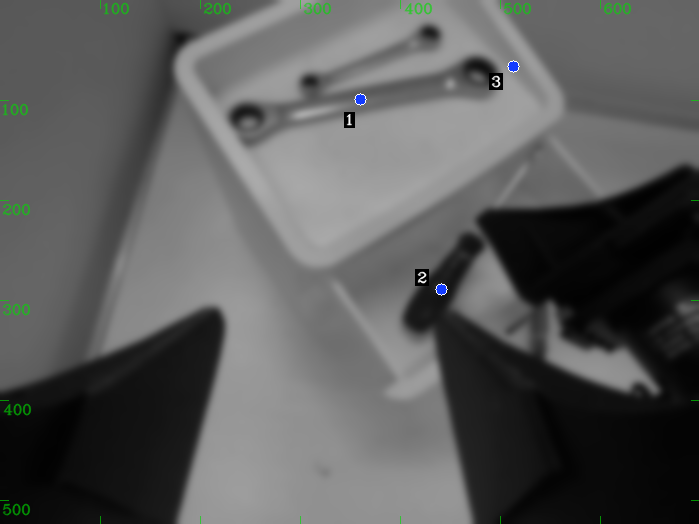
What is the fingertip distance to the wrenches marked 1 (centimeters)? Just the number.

25.2

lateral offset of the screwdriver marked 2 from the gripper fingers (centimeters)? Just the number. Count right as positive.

8.6

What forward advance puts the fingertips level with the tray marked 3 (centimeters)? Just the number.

28.7

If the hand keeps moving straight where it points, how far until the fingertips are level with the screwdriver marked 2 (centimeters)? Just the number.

13.3

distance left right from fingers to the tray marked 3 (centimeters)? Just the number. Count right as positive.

15.0

